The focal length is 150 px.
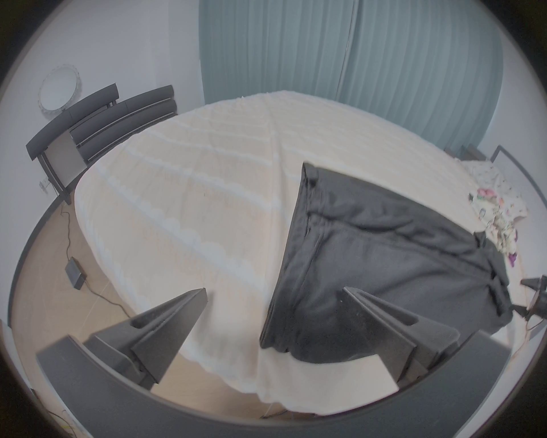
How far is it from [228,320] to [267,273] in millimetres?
48

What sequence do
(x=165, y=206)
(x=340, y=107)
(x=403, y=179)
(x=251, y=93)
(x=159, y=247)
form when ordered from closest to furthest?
(x=159, y=247)
(x=165, y=206)
(x=403, y=179)
(x=340, y=107)
(x=251, y=93)

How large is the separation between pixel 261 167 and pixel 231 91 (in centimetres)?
208.9

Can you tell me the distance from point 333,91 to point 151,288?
5.892ft

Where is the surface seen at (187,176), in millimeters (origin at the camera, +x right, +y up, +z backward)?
(-118, 59, -184)

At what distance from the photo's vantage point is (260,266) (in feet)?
0.395

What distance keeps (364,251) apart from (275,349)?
0.118 m

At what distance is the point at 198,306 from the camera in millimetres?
78

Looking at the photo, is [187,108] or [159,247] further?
[187,108]

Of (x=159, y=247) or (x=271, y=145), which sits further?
(x=271, y=145)

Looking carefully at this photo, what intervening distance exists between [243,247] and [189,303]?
0.067 metres

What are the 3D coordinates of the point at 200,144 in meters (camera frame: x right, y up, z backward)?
(-0.141, 0.145, -0.252)

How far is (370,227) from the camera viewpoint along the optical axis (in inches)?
6.08

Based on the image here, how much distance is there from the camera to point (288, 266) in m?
0.119

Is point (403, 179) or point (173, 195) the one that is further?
point (403, 179)

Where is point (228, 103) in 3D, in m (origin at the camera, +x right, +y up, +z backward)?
(-0.177, 0.464, -0.485)

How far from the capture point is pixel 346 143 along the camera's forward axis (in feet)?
1.008

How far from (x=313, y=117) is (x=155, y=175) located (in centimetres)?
47.8

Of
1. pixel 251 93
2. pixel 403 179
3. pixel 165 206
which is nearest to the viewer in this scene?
pixel 165 206

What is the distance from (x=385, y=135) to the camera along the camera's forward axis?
437mm

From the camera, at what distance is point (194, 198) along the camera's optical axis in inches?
6.29

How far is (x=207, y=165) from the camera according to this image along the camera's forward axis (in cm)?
20.3

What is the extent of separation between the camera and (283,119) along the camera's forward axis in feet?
1.229
